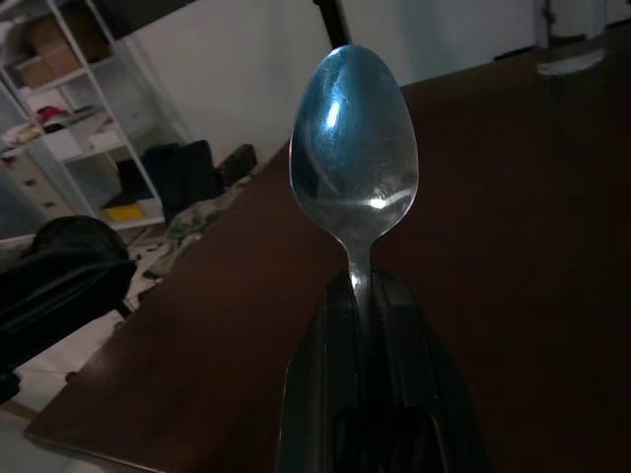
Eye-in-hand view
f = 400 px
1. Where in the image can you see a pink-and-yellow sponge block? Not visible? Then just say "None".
None
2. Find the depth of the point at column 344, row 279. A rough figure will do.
99 millimetres.
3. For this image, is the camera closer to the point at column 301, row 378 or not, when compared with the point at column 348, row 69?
Yep.
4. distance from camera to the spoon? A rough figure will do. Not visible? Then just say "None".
121 millimetres.
